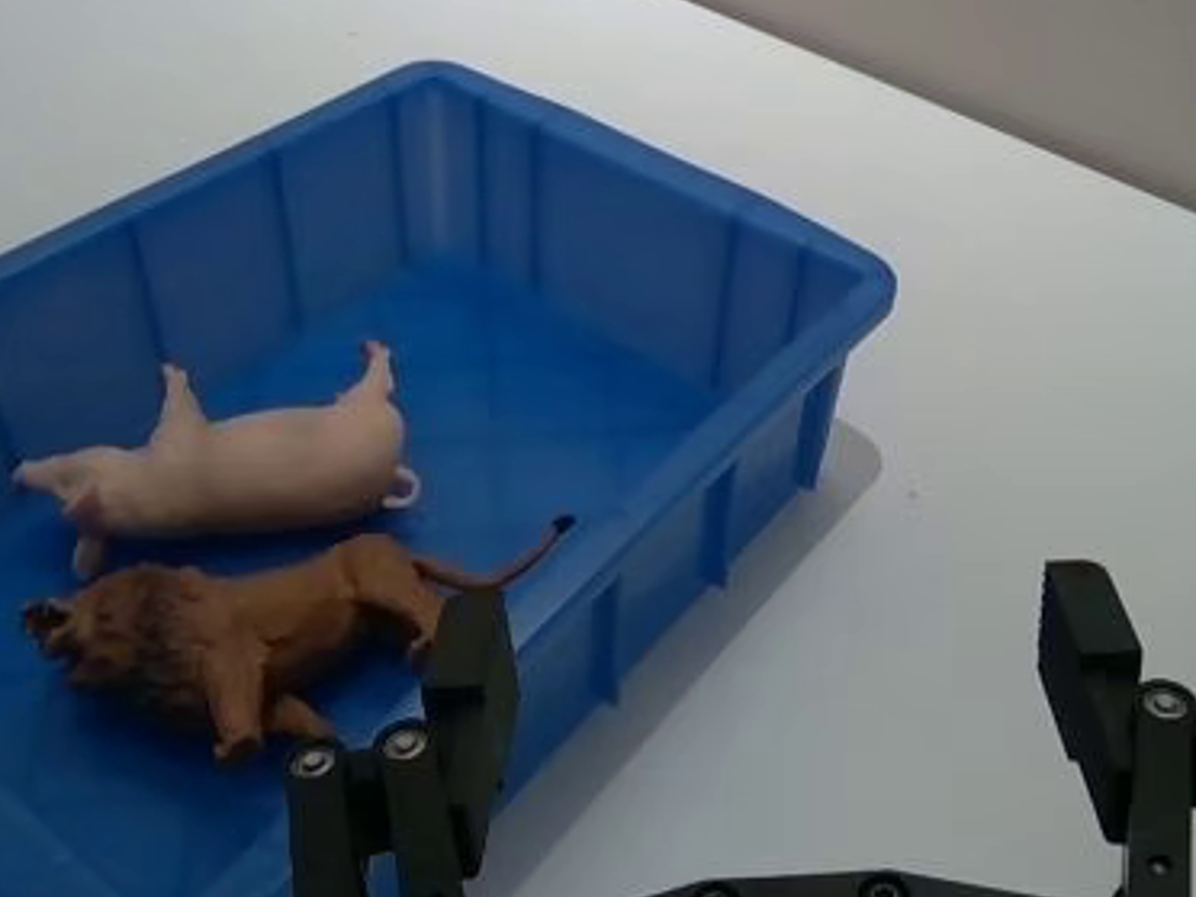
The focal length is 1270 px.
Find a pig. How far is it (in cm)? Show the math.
Pixel: (284, 467)
Opposite edges: (39, 490), (397, 412)
Span in pixels = √((397 - 39)² + (490 - 412)²) = 366 px
Actual span ≈ 8.9 cm
Distance = focal length · actual span / span in pixels = 1270 · 8.9 / 366 = 30.9 cm
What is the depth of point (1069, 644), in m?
0.162
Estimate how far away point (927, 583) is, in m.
0.352
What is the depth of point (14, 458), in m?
0.323
